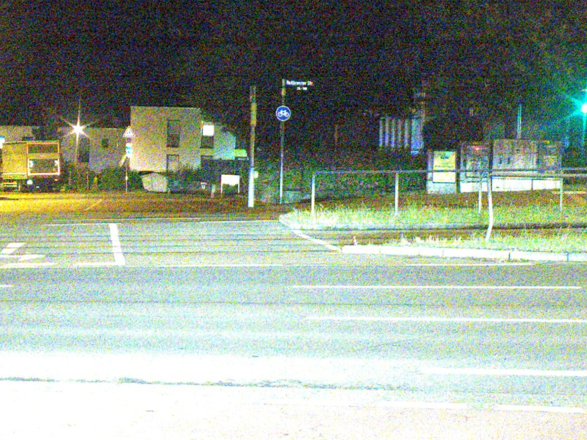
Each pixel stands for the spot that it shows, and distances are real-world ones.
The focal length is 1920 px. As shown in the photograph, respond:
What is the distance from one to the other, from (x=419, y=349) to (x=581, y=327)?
7.62 feet

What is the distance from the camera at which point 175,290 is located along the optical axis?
789 inches

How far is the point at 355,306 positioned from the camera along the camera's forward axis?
18.5m

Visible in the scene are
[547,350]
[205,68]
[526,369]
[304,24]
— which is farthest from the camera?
[205,68]

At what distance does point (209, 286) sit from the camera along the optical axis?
20.5m

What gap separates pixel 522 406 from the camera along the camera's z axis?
12.0m

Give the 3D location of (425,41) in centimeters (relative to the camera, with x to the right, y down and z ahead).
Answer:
(407, -546, 5916)

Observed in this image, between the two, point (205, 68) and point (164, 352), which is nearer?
point (164, 352)

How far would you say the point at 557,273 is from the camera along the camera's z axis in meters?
22.1

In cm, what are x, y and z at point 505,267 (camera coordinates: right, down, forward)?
(253, 56, 2306)

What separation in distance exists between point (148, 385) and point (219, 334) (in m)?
3.40

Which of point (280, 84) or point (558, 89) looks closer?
point (558, 89)

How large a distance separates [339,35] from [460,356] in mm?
43701

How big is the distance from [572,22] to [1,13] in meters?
16.1

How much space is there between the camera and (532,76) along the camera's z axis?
168 ft

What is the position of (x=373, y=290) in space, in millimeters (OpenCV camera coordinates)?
(833, 730, 20171)

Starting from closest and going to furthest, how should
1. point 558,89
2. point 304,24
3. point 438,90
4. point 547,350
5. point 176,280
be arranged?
point 547,350
point 176,280
point 558,89
point 304,24
point 438,90

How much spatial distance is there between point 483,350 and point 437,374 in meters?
1.71

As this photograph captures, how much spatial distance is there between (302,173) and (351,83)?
10.5 feet

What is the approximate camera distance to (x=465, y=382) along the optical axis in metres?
13.1

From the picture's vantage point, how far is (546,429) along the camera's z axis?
1098 centimetres

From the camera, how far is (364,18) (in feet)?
190

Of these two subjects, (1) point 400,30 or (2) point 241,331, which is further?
(1) point 400,30
